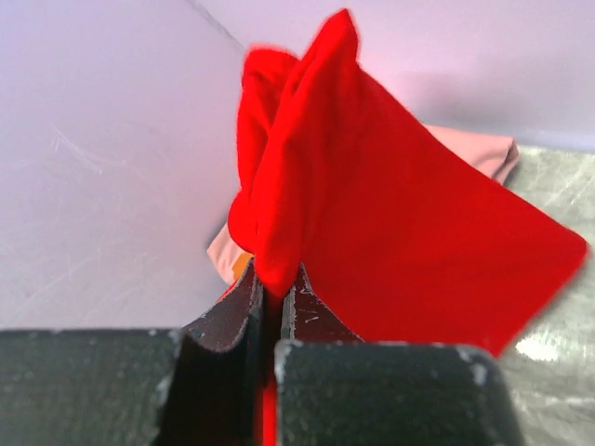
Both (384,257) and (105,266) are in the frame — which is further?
(105,266)

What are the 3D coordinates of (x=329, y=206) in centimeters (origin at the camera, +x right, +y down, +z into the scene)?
(1.3, -0.7, 14.4)

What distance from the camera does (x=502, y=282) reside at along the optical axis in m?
0.210

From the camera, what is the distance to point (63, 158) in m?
0.283

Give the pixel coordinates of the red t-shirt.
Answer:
[390, 241]

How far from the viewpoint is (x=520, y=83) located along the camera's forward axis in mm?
240

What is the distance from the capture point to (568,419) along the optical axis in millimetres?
223

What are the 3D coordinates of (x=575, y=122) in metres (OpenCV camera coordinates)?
(0.196, -0.072, 0.251)

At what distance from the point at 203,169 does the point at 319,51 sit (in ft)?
0.882

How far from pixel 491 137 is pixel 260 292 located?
0.797ft

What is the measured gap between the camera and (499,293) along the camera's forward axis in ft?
0.697

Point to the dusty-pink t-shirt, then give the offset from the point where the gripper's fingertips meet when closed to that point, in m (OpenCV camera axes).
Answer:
[480, 150], offset (0.144, -0.074, 0.121)

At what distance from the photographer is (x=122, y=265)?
339 millimetres

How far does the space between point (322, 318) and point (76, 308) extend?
1.017 feet

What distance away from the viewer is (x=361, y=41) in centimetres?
27.7

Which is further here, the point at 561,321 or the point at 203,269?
the point at 203,269

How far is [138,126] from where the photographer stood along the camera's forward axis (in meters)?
0.319

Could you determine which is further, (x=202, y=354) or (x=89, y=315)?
(x=89, y=315)
